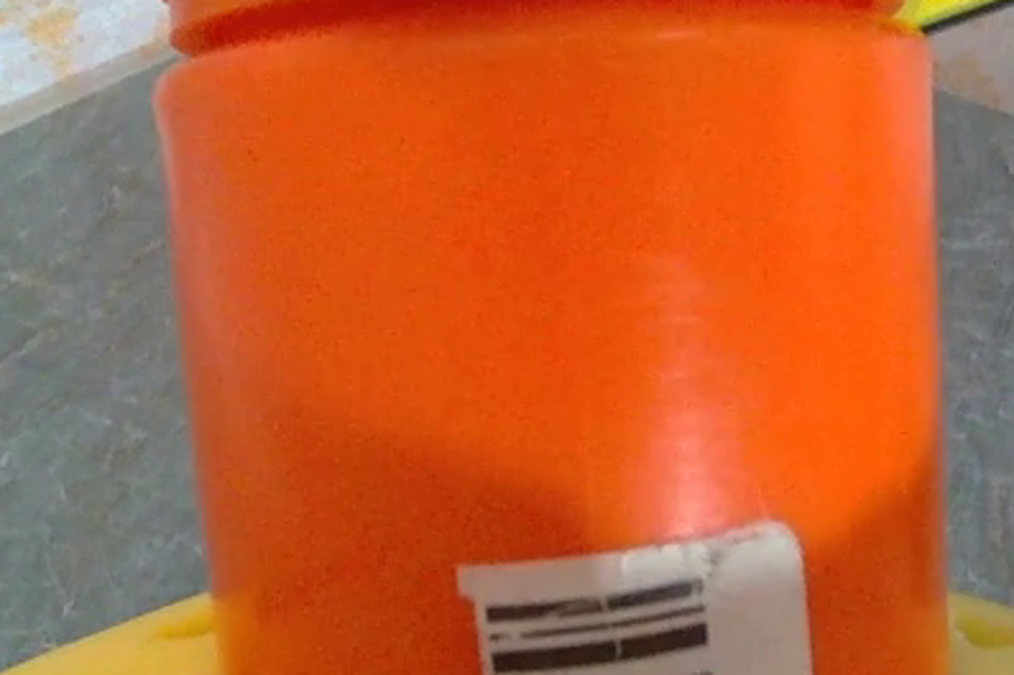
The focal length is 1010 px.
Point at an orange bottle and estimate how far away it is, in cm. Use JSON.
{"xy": [550, 154], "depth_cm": 4.8}
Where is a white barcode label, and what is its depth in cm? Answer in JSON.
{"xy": [647, 668], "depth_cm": 5.1}
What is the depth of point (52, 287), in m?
0.424
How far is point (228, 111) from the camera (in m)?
0.052
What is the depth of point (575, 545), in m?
0.050
